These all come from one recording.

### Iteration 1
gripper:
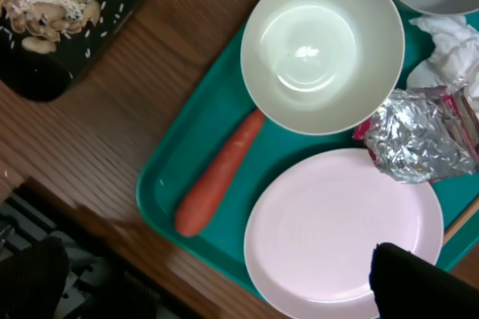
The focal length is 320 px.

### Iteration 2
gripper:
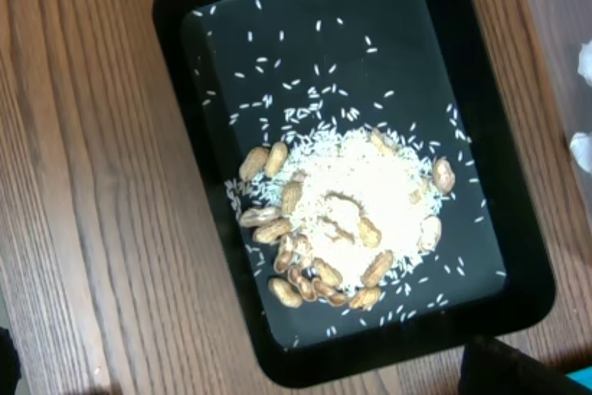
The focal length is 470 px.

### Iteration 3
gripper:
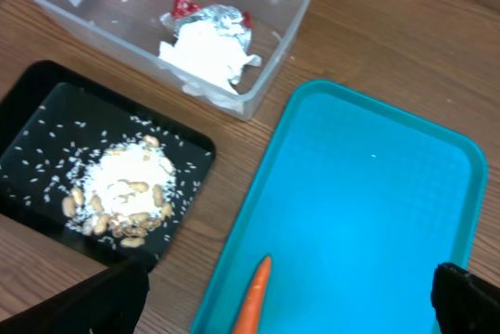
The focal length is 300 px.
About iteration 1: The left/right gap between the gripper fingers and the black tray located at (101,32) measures 10 centimetres left.
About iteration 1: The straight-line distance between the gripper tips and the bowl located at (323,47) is 23 centimetres.
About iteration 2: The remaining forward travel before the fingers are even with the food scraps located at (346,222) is 20 centimetres.
